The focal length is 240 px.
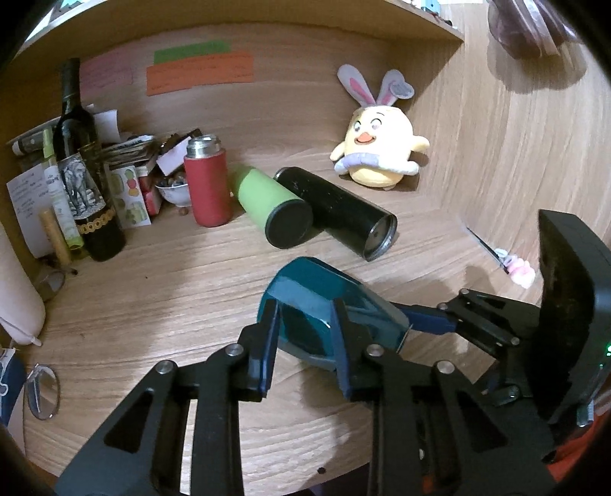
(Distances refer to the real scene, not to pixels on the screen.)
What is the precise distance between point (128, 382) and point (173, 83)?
46.5cm

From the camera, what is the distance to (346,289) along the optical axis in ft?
0.466

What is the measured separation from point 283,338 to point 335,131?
19.43 inches

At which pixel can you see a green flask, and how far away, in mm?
[271, 206], 266 mm

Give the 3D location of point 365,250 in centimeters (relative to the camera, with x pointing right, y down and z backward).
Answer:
(7.2, 0.5, -27.2)

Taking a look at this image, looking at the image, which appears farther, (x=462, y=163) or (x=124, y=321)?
(x=462, y=163)

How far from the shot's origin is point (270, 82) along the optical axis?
1.242ft

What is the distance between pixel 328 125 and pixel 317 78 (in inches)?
4.53

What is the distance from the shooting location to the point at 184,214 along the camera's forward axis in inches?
14.11

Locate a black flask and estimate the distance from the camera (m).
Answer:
[340, 211], 0.277 m

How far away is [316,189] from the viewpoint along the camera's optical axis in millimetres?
311

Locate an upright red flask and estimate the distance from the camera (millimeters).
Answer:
[208, 183], 291 millimeters

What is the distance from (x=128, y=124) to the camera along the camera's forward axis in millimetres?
307

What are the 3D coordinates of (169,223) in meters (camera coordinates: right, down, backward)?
(-0.223, -0.039, -0.337)

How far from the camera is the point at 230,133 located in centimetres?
41.5

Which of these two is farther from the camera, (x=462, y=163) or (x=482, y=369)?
(x=462, y=163)

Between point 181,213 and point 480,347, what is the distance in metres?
0.430

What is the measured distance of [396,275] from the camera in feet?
0.868

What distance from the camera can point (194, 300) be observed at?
0.724 feet

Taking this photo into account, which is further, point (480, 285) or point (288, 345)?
point (480, 285)
